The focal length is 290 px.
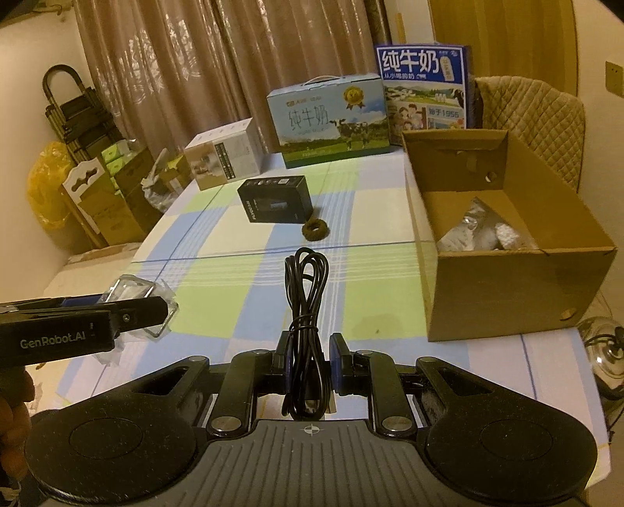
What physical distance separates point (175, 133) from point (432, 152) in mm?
1726

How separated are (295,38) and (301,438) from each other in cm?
172.9

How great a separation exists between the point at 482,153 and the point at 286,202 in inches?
14.99

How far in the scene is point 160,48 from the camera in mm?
1195

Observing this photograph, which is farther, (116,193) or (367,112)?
(116,193)

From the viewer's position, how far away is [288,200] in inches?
20.08

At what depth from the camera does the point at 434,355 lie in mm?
299

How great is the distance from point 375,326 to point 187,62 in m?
1.787

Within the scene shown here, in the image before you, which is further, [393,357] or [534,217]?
[534,217]

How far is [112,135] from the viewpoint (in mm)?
1589

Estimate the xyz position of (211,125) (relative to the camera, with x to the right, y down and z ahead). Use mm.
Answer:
(-626, -900, 1584)

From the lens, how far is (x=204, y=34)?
3.771 feet

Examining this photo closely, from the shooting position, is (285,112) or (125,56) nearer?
(285,112)

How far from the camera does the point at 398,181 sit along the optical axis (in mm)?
583

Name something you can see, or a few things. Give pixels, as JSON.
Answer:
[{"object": "coiled black cable", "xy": [306, 304]}]

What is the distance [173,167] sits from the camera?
1154mm

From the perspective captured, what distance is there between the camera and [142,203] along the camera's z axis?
124.9 centimetres

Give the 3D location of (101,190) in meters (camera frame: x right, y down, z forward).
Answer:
(-0.984, -0.373, 1.068)
